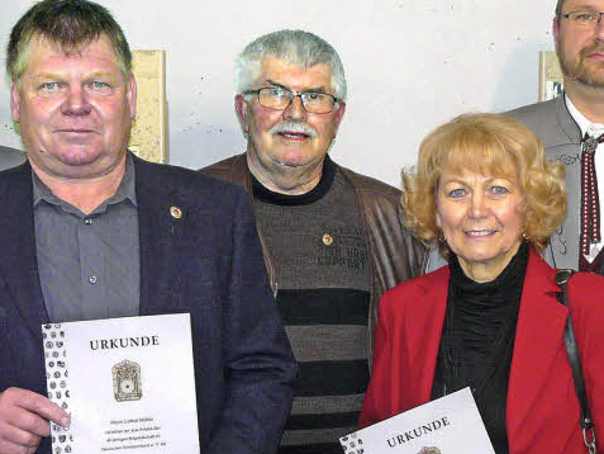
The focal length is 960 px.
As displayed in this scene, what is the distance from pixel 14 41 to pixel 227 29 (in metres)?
1.60

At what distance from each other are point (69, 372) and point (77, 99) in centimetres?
57

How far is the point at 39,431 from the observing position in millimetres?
1927

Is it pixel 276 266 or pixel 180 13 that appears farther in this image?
pixel 180 13

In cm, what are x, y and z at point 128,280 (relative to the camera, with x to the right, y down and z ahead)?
(-36, 11, 207)

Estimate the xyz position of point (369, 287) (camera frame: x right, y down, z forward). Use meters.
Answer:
(0.20, 0.18, 2.81)

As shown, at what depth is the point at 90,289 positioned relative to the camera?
6.74 feet

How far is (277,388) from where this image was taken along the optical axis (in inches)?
84.5

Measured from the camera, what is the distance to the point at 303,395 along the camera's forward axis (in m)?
2.71

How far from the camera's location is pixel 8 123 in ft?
12.3

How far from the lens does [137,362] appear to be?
6.36 ft

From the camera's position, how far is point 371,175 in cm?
373

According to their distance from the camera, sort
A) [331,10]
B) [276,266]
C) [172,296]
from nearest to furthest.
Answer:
[172,296], [276,266], [331,10]

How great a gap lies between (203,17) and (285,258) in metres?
1.31

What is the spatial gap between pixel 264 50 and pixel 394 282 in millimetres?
779

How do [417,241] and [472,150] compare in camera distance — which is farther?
[417,241]

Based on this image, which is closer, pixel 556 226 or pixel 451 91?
pixel 556 226

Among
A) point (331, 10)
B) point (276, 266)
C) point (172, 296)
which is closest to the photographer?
point (172, 296)

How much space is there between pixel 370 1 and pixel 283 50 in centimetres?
96

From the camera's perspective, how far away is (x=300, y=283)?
2.74 meters

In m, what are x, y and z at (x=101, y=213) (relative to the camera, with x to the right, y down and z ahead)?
(-0.43, -0.03, 2.12)

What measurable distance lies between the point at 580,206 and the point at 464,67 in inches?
43.8

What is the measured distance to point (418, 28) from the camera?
3653 millimetres
